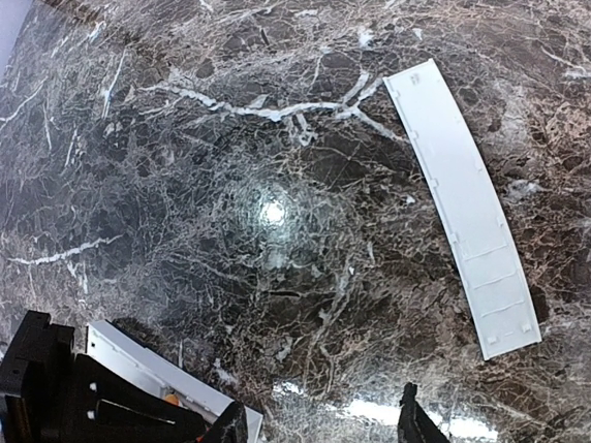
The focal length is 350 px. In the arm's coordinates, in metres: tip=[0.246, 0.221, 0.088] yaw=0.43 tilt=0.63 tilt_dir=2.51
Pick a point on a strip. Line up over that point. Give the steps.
Strip: pixel (469, 209)
Spot straight below the gripper: (377, 356)
Offset right in the image ~ 0.046 m
Offset up in the image ~ 0.070 m
Image right, in the arm's axes = (cos(yaw), sin(yaw)) = (cos(0.43), sin(0.43)) = (0.909, 0.417)
Image up, in the arm's axes = (-sin(yaw), cos(yaw)) = (-0.417, 0.909)
Move = offset right * image right + offset up * image up = 0.046 * (0.909, 0.417) + 0.070 * (-0.417, 0.909) = (0.013, 0.083) m
New position = tip + move = (0.246, 0.221) + (0.013, 0.083) = (0.259, 0.304) m
Length of the move = sqrt(0.013**2 + 0.083**2) = 0.084 m
Lined up before moving (within 0.02 m)? 0.084 >= 0.02, so no
